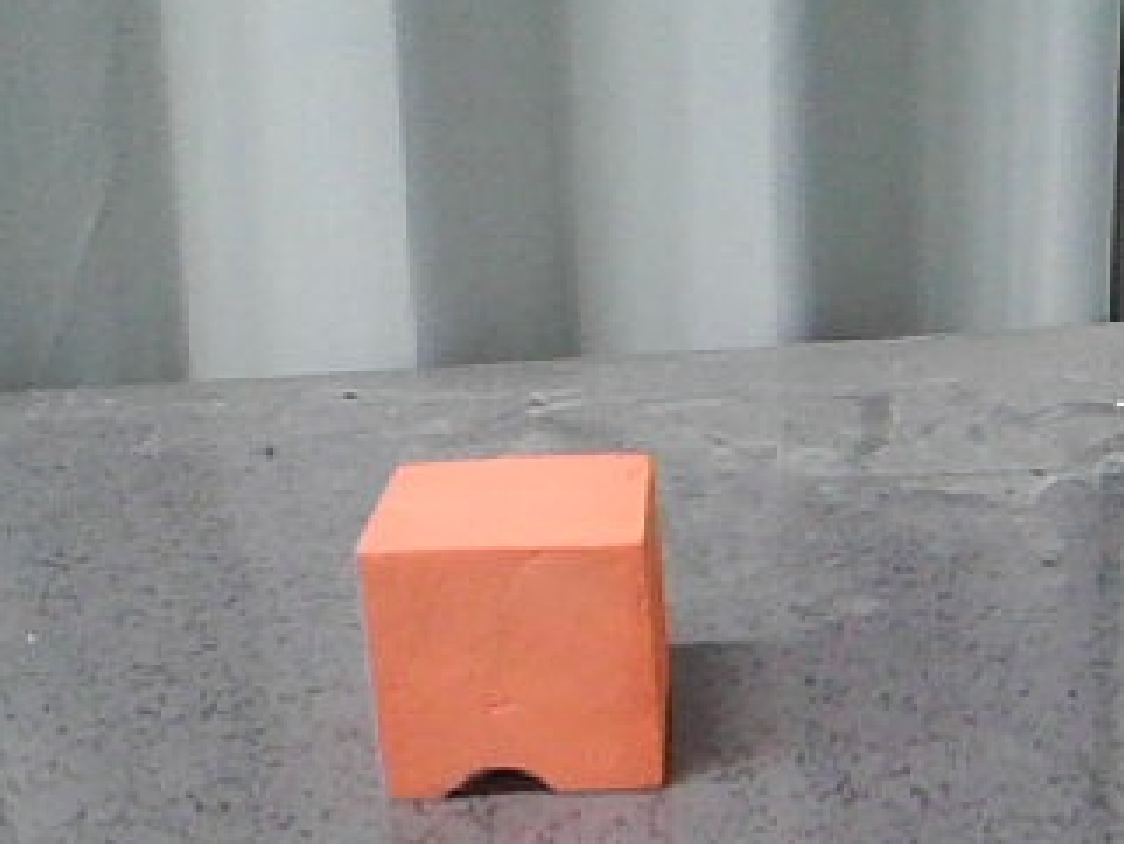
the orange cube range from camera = 363 mm
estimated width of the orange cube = 63 mm
